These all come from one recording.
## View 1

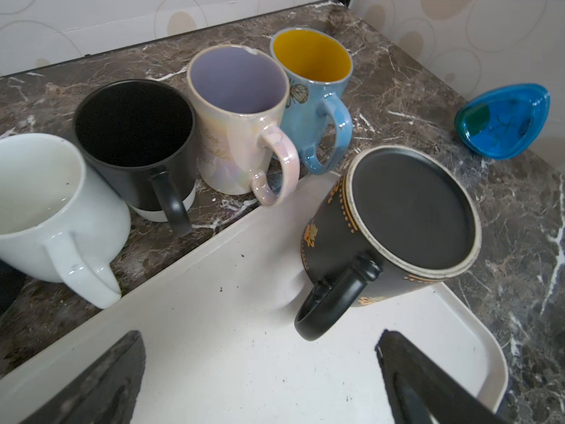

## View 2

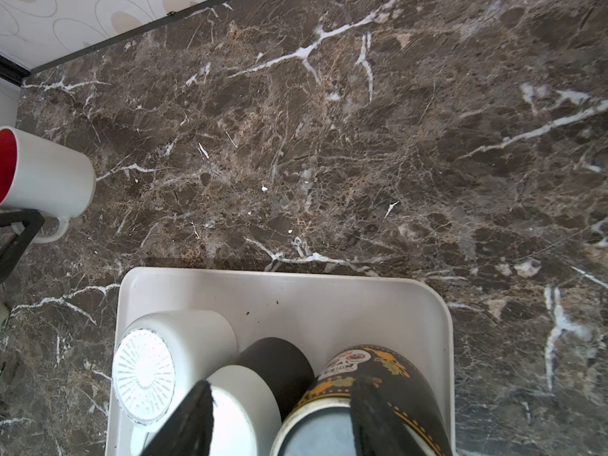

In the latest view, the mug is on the left.
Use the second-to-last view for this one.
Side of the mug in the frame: right.
